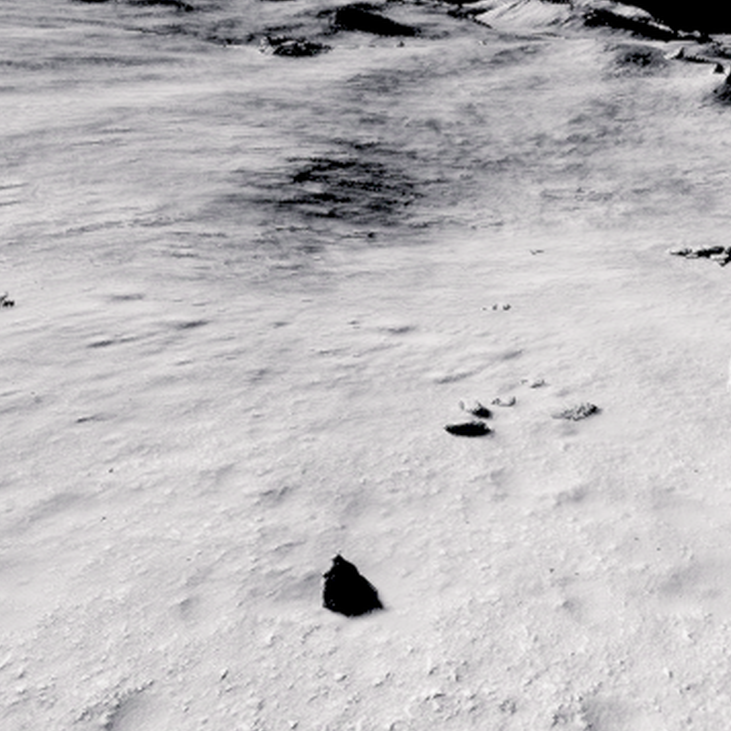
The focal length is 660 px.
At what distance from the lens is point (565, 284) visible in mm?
23570

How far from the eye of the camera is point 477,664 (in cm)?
681

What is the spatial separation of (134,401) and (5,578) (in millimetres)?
4847

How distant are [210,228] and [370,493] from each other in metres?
19.6

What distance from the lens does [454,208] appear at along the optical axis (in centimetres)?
4050

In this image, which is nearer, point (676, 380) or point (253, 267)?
point (676, 380)

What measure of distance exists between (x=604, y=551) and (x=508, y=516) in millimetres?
1311

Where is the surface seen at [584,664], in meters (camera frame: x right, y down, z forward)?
(2.11, 2.81, 6.75)

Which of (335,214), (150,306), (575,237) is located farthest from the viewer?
(575,237)

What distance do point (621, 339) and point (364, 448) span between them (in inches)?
345

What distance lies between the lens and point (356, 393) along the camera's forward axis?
1339cm

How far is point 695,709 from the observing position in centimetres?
618

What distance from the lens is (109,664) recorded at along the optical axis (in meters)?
6.91

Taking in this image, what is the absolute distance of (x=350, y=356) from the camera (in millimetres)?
15496

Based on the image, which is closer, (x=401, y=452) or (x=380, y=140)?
(x=401, y=452)

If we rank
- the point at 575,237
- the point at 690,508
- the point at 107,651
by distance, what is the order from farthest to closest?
the point at 575,237
the point at 690,508
the point at 107,651

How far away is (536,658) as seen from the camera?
6.86 meters

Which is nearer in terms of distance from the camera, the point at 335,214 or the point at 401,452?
the point at 401,452

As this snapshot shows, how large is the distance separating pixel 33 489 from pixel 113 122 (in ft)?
146

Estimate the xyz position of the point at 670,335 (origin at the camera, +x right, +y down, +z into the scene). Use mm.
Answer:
(7766, -839, 16708)

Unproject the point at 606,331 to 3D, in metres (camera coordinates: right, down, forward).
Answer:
(6.40, -0.98, 17.39)

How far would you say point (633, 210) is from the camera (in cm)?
4474

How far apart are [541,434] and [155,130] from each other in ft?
138
